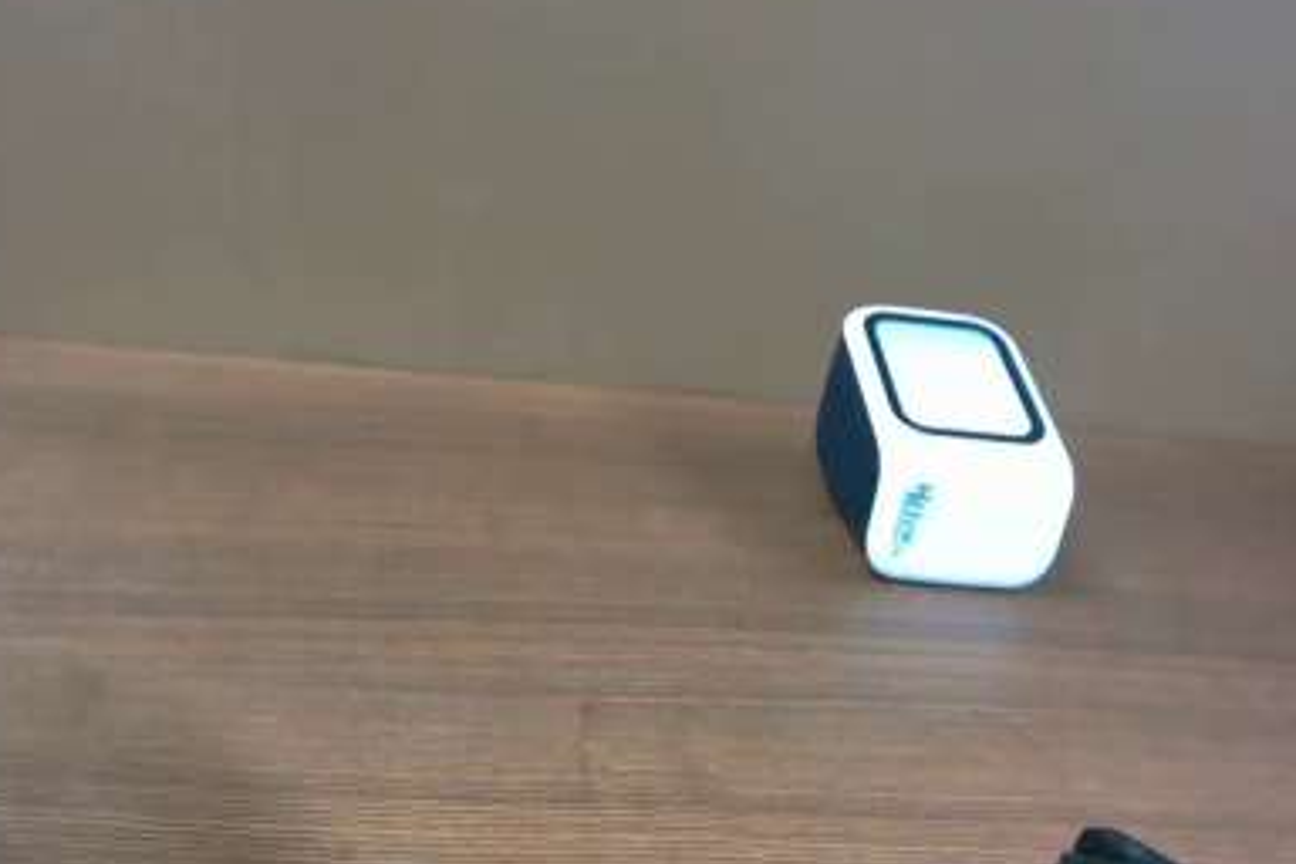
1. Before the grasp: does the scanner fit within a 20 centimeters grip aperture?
Yep
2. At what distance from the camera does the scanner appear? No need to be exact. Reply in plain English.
Depth: 47 centimeters.
